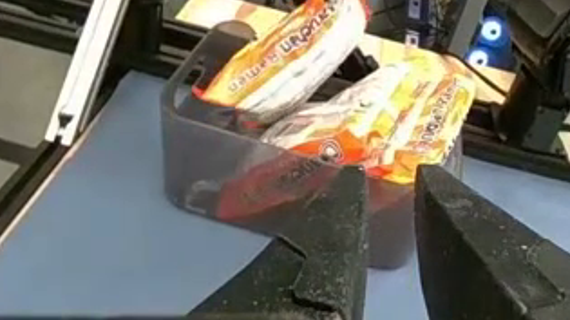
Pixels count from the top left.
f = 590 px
- how far away is the point at [66, 188] from the camera in this shot
(1) 40.8 cm (2) 26.4 cm (3) 63.2 cm
- 1
- how far away is the point at [297, 225] from the camera in this shot
(1) 2.9 cm (2) 8.1 cm (3) 4.9 cm
- 2
- how far away is the point at [46, 147] from the camera in this shot
(1) 99.3 cm (2) 43.1 cm (3) 65.4 cm
- 2
- how far away is the point at [243, 154] from the camera in this shot
(1) 36.7 cm (2) 56.0 cm
- 1
